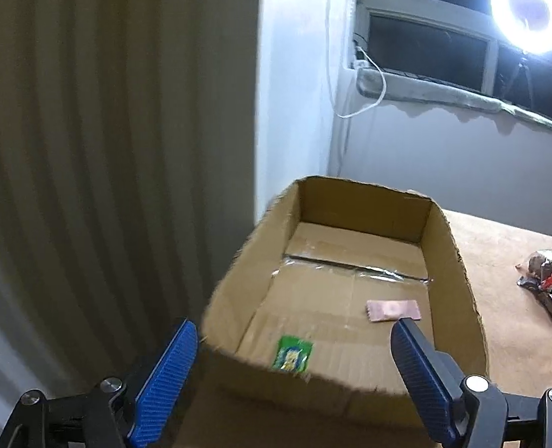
[request] Give me the range from the camera to the tan-covered table at 512,341.
[reply] 21.2 centimeters.
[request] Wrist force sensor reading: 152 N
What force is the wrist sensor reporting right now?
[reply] 152 N
[request] What is the depth value of the surface at 150,307?
[reply] 34.4 centimeters.
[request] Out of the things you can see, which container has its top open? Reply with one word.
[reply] Box
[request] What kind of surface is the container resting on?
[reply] It is resting on a tan or brownish tabletop.
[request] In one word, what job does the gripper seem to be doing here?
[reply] Sorting
